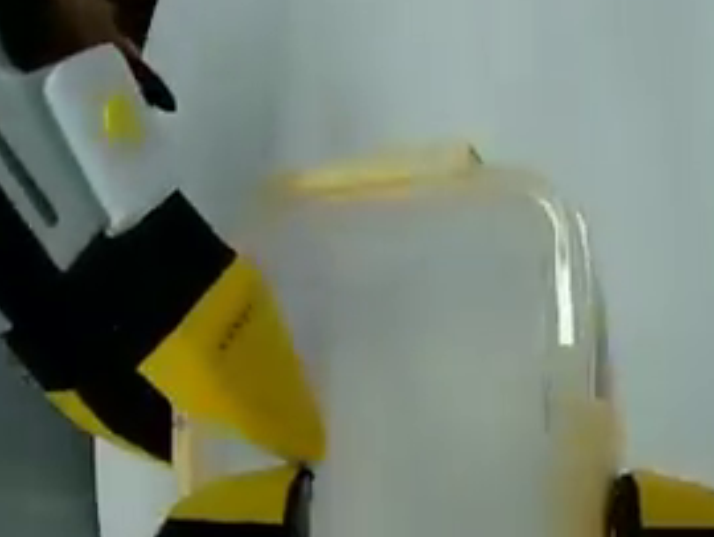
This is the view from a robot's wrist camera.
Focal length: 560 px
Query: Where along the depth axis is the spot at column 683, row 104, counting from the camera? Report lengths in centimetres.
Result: Depth: 17.2cm.
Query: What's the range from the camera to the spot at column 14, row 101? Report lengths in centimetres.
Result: Maybe 7.8cm.
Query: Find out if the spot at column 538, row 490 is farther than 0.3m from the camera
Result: nope
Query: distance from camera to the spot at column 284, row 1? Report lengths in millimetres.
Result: It's about 275mm away.
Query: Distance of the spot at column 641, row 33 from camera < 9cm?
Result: nope
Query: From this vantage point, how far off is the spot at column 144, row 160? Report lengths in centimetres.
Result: Maybe 8.9cm.
